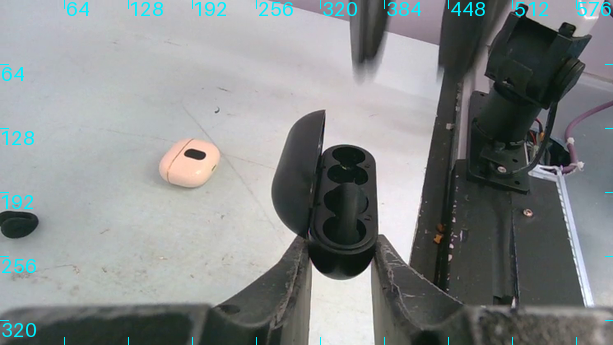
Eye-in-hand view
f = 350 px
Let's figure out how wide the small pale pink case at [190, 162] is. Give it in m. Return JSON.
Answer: {"value_m": 0.045}
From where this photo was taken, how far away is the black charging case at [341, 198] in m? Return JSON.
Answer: {"value_m": 0.129}
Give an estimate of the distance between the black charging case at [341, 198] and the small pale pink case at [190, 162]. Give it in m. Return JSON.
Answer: {"value_m": 0.238}
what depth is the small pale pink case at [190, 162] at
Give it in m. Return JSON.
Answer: {"value_m": 0.317}
